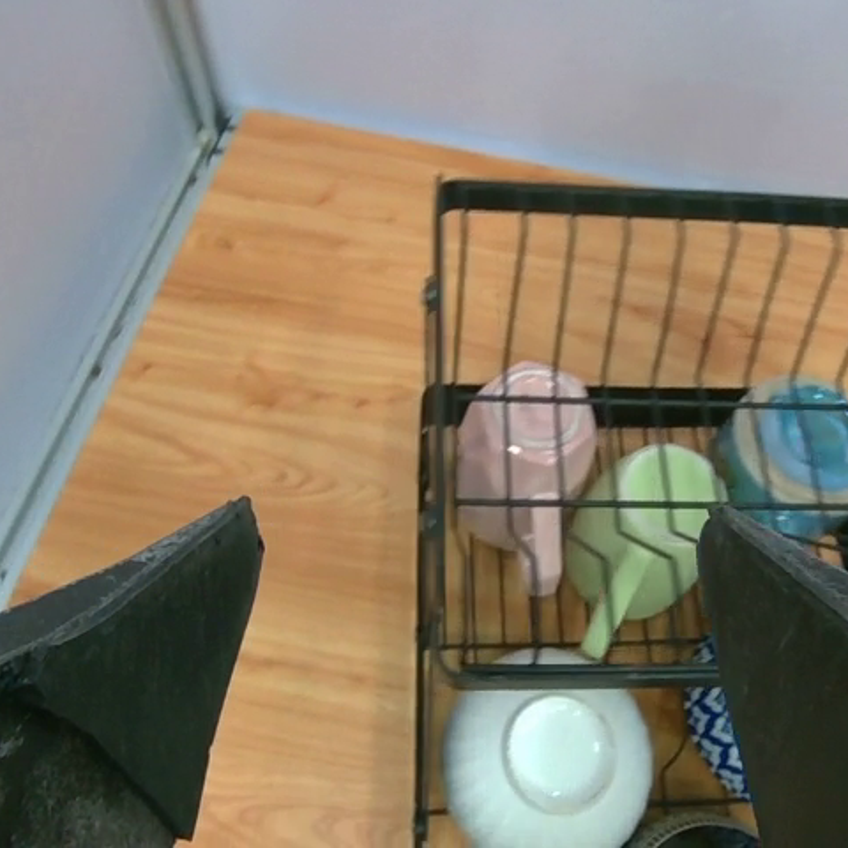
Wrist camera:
If the wrist turned the camera toward the green mug seen at (629, 543), would it be turning right or left?
1: right
2: left
Answer: 1
Relative to the gripper in the camera image, which side does the green mug seen at (629, 543) leave unoccupied, right or left?
1: left
2: right
Answer: 1
If a curtain were drawn across the photo starting from the left edge, would the blue-patterned bowl seen at (707, 716) be hidden before the centre is?
1: no
2: yes
Answer: 1
